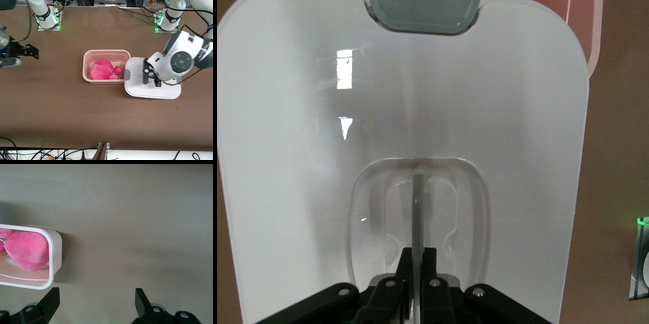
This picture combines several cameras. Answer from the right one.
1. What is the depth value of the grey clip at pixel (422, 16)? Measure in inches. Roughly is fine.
That's 7 in.
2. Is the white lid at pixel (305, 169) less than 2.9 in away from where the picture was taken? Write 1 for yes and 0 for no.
0
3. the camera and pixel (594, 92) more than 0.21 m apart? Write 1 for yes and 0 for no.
1
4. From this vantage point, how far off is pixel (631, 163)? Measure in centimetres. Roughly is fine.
51 cm or so.
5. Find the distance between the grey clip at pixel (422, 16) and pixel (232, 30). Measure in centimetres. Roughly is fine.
Just about 11 cm.
